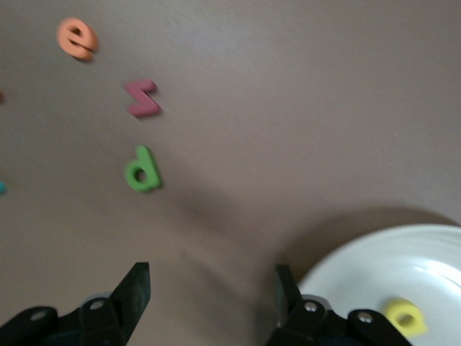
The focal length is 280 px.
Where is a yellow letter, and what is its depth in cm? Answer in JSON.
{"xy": [405, 318], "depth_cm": 20.5}
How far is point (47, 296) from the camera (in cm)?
24.3
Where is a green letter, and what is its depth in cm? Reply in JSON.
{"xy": [142, 169], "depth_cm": 21.3}
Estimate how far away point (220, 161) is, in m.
0.213
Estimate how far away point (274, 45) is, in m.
0.200
